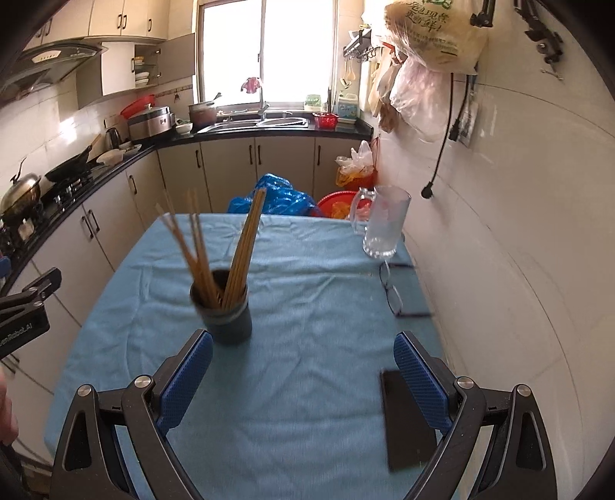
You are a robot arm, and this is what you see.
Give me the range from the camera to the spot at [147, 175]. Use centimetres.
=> The spot at [147, 175] is at a depth of 122.8 centimetres.
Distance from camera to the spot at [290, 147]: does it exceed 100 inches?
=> no
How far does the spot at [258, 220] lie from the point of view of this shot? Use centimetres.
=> Measured from the camera, the spot at [258, 220] is 27.8 centimetres away.
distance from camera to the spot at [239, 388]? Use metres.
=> Along the camera's viewing axis, the spot at [239, 388] is 0.300 metres out.
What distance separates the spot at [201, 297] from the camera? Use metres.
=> The spot at [201, 297] lies at roughly 0.316 metres from the camera.
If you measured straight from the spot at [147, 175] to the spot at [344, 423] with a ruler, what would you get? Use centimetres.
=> The Euclidean distance from the spot at [147, 175] to the spot at [344, 423] measures 166.2 centimetres.
